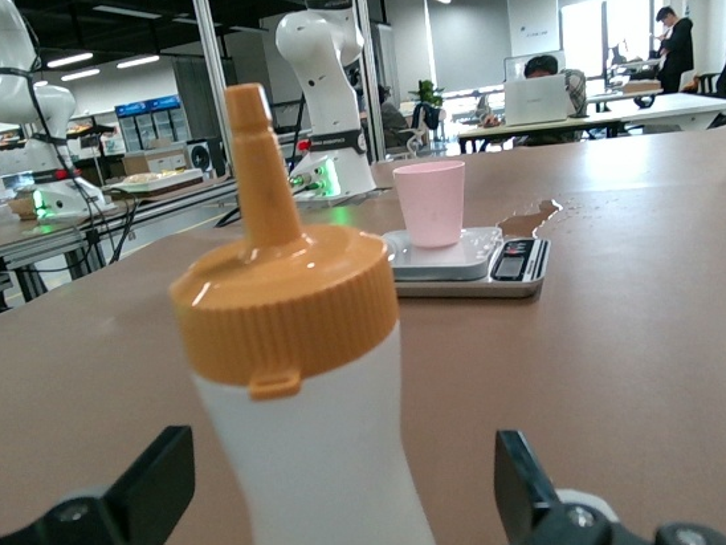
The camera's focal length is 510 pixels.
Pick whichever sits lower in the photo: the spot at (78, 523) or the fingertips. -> The spot at (78, 523).
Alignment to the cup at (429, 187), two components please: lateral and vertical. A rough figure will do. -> 63 mm to the right and 84 mm up.
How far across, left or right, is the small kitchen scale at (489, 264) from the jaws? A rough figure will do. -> 123 mm to the right.
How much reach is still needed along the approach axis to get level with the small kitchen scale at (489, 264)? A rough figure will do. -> 356 mm.
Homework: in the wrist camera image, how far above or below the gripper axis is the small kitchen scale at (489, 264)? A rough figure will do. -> 7 mm up.
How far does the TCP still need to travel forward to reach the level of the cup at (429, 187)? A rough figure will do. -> 369 mm.
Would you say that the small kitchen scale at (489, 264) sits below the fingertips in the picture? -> No.
